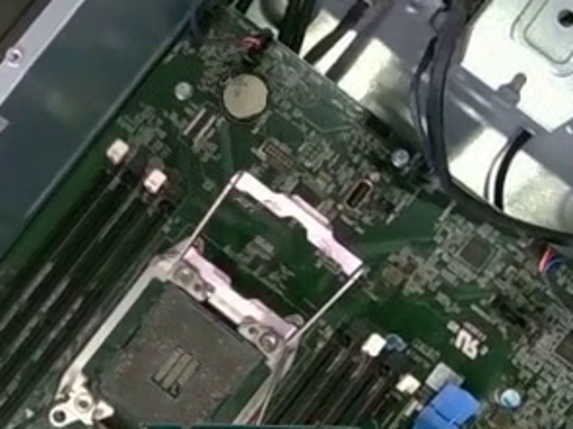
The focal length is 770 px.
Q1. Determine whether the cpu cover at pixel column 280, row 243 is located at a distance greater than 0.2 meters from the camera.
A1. yes

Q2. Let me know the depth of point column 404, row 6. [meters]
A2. 0.368 meters

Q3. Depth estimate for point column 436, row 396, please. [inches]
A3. 13.3 inches

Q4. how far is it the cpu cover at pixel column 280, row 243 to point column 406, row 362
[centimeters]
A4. 7.5 centimeters

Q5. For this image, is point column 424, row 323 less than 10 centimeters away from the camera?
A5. no

